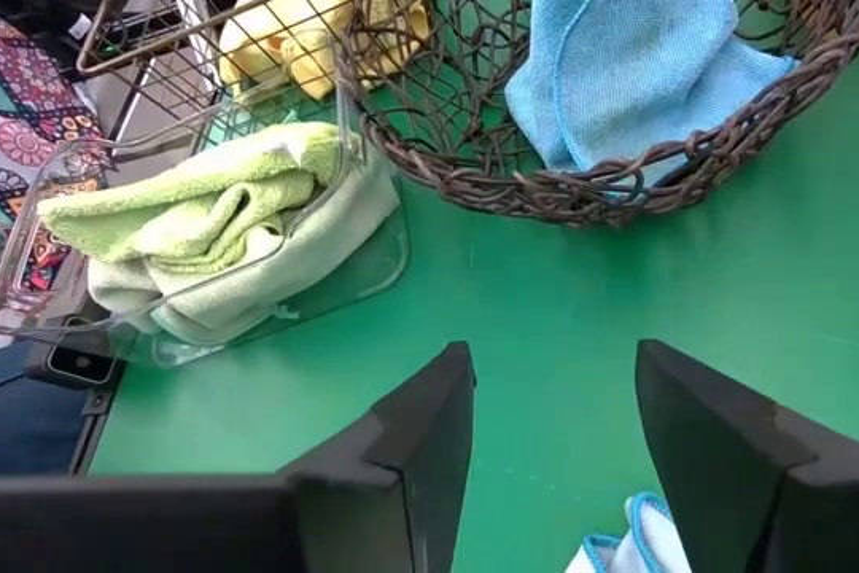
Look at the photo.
- distance gripper fingertips→the lime towel located at (180, 217) in cm? A rough figure will do. Answer in a sentence.
- The distance from the fingertips to the lime towel located at (180, 217) is 31 centimeters.
